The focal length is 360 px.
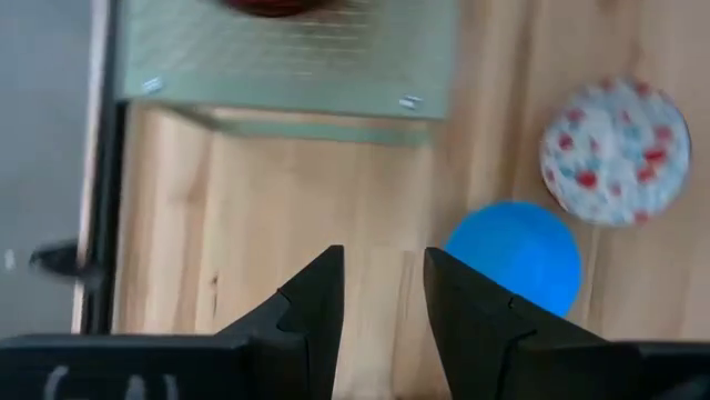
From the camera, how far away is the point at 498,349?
0.063 m

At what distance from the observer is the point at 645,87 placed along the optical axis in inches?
12.25

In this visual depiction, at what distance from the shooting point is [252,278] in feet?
1.272

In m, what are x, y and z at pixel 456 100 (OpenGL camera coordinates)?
(0.103, 0.106, -0.372)

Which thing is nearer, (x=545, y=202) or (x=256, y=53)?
(x=256, y=53)

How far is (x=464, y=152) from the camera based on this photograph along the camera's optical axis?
0.372 metres

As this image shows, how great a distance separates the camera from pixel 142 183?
1.294ft

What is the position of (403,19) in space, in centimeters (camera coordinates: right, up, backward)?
(3.1, 12.4, -24.0)

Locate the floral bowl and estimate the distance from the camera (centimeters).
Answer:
(614, 150), 32.0 centimeters

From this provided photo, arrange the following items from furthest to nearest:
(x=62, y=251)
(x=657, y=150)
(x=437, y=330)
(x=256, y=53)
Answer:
(x=62, y=251) > (x=657, y=150) > (x=256, y=53) > (x=437, y=330)

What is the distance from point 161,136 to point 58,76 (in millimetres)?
137

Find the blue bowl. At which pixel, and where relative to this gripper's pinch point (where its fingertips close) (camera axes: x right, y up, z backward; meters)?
(516,256), offset (0.140, -0.031, -0.228)

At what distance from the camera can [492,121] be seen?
1.211 ft

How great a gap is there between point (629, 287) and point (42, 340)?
1.488 feet

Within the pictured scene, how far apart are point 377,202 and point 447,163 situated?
3.27 inches

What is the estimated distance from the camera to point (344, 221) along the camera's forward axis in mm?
382

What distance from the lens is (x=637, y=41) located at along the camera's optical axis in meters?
0.356

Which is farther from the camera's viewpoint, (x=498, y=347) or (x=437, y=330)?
(x=437, y=330)

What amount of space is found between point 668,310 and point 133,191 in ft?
1.888
